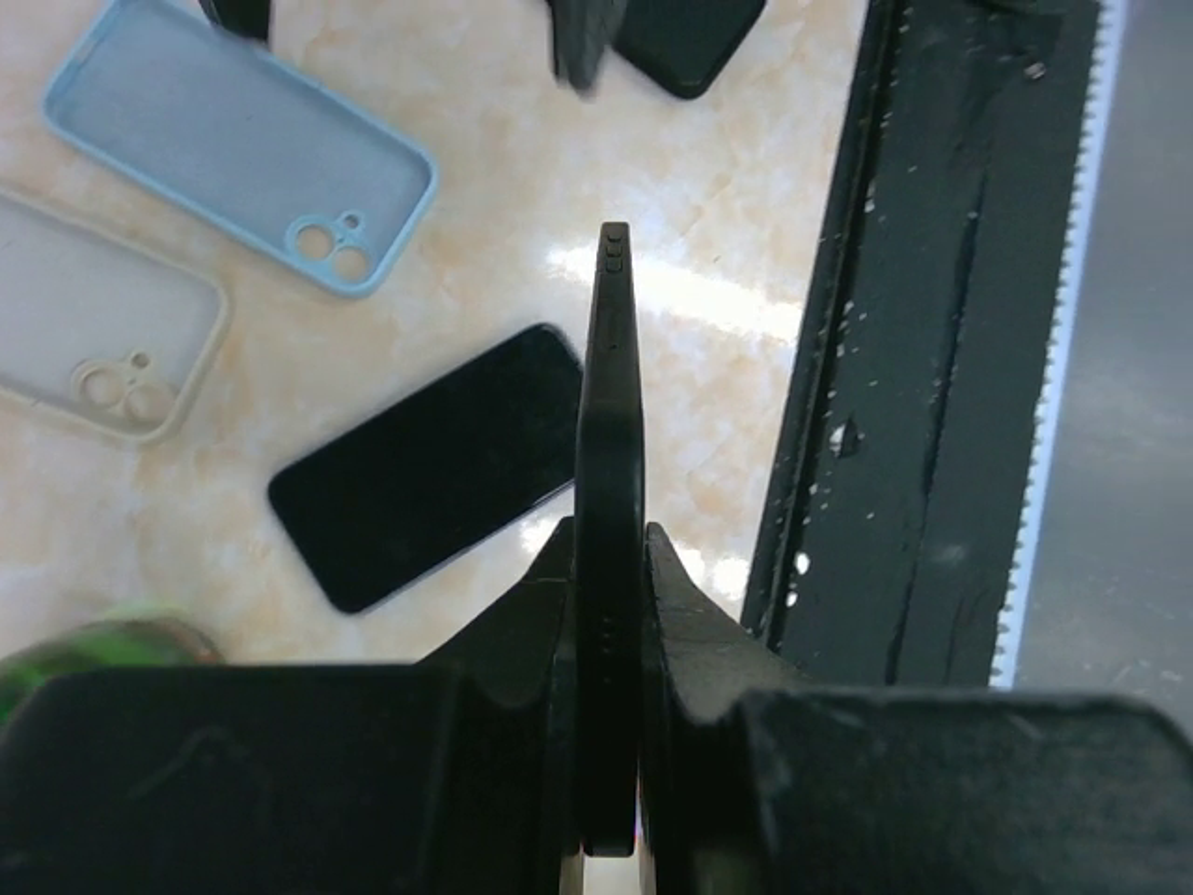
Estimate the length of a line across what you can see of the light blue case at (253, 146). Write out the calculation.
Real span ≈ 15.5 cm
Endpoints: (76, 46), (409, 234)
Span in the image = √((409 − 76)² + (234 − 46)²) = 382 px
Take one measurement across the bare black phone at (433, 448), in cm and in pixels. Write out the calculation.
Real span ≈ 6.9 cm
Endpoints: (405, 400), (485, 536)
Span in the image = √((485 − 405)² + (536 − 400)²) = 158 px
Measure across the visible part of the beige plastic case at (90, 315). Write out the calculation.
Real span ≈ 7.6 cm
Endpoints: (54, 408), (121, 238)
Span in the image = √((121 − 54)² + (408 − 238)²) = 183 px
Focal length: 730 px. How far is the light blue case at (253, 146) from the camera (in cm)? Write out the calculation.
Depth = focal length × real span ÷ span in the image = 730 × 15.5 ÷ 382 = 29.6 cm
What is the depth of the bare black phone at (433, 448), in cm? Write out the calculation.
Depth = focal length × real span ÷ span in the image = 730 × 6.9 ÷ 158 = 31.9 cm
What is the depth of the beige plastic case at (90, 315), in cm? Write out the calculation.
Depth = focal length × real span ÷ span in the image = 730 × 7.6 ÷ 183 = 30.3 cm
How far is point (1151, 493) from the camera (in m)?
0.388
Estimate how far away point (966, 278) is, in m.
0.378
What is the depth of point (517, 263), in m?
0.337
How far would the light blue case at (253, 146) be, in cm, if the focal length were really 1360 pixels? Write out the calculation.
Depth = focal length × real span ÷ span in the image = 1360 × 15.5 ÷ 382 = 55.2 cm
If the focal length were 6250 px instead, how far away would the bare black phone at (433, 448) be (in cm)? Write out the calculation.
Depth = focal length × real span ÷ span in the image = 6250 × 6.9 ÷ 158 = 272.9 cm
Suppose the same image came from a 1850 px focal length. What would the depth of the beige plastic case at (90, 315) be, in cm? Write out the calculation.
Depth = focal length × real span ÷ span in the image = 1850 × 7.6 ÷ 183 = 76.8 cm
